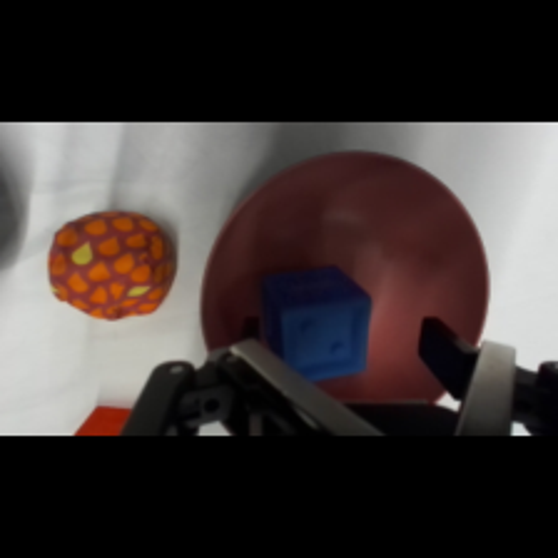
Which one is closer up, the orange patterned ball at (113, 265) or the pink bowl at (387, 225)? orange patterned ball
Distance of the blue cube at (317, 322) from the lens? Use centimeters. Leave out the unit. 17
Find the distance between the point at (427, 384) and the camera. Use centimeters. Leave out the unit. 20
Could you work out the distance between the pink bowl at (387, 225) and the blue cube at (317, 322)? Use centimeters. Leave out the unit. 10
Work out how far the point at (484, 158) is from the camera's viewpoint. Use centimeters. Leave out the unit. 24
